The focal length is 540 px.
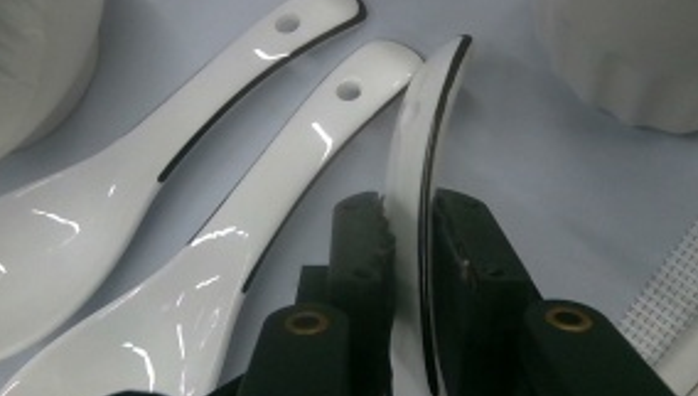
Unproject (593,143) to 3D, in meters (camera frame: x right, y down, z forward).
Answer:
(0.052, -0.012, 0.114)

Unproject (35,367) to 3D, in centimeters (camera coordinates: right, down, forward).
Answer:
(-6.9, 3.7, 11.7)

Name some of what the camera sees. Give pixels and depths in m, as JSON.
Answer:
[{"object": "spoons", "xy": [131, 198], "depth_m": 0.129}]

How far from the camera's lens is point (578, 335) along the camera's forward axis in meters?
0.062

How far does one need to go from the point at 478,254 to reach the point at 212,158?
0.275ft

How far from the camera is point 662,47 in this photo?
8.1 centimetres

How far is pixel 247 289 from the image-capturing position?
11.5cm

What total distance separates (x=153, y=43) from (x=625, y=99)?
0.127m

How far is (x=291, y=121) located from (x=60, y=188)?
0.203 feet

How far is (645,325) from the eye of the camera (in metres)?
0.101

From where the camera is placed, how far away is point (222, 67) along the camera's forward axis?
13.2 centimetres

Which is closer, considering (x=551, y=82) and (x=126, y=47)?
(x=551, y=82)

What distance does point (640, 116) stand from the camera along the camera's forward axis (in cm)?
10.4

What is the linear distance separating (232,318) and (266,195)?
2.7cm

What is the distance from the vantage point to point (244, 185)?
0.392 feet

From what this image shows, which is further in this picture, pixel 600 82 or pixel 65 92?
pixel 65 92

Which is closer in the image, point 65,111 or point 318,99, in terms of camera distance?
point 318,99

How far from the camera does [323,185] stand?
128 mm
